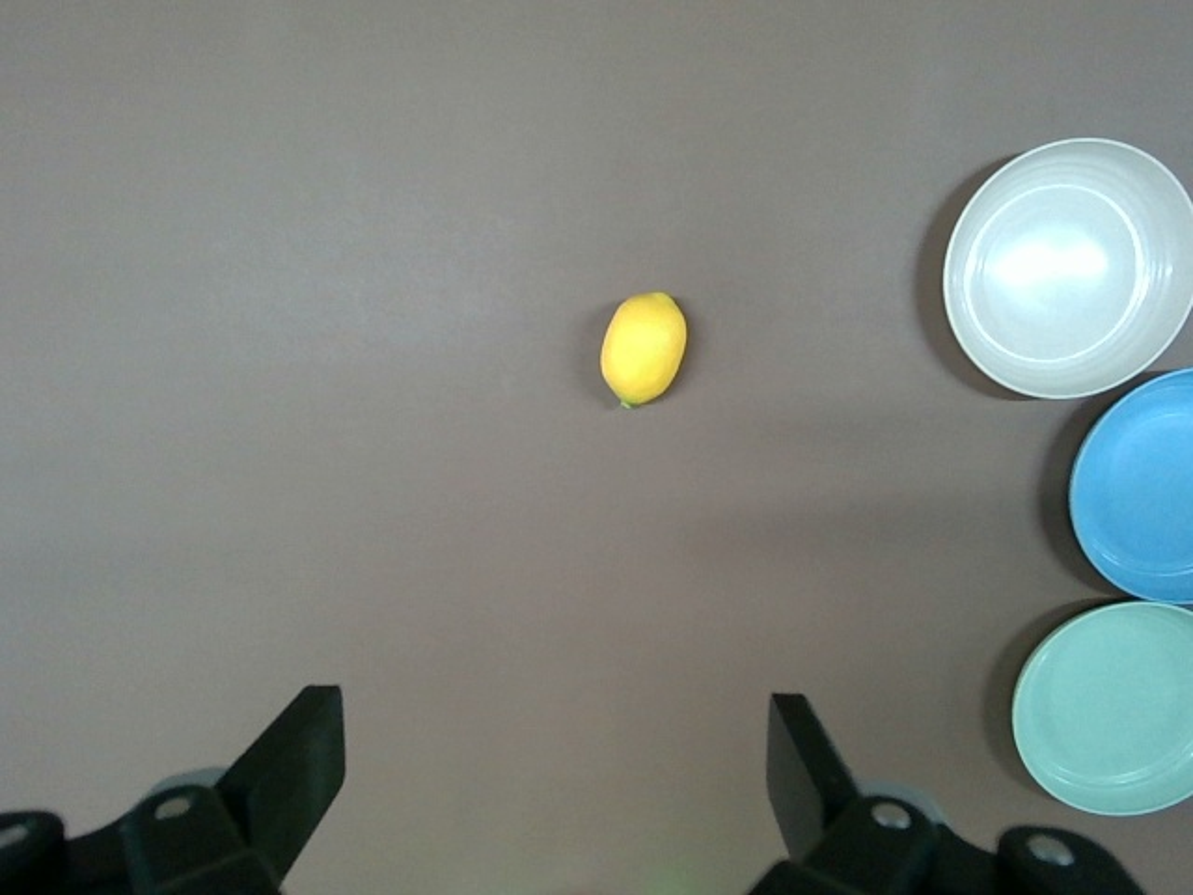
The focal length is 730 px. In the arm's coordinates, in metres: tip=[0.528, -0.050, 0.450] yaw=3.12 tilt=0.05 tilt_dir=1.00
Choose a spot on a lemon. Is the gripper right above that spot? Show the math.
Lemon: pixel (644, 345)
Where the gripper would land: (603, 460)
Offset right in the picture ~ 0.033 m
Offset up in the picture ~ 0.095 m
Picture right, in the arm's axes = (cos(yaw), sin(yaw)) = (cos(3.12), sin(3.12)) = (-1.000, 0.022)
Picture up, in the arm's axes = (-sin(yaw), cos(yaw)) = (-0.022, -1.000)
Move = offset right * picture right + offset up * picture up = 0.033 * (-1.000, 0.022) + 0.095 * (-0.022, -1.000) = (-0.035, -0.094) m
New position = tip + move = (0.528, -0.050) + (-0.035, -0.094) = (0.493, -0.144) m
Distance to move = sqrt((-0.035)**2 + (-0.094)**2) = 0.100 m
Lined up (within 0.02 m)? 0.100 >= 0.02, so no
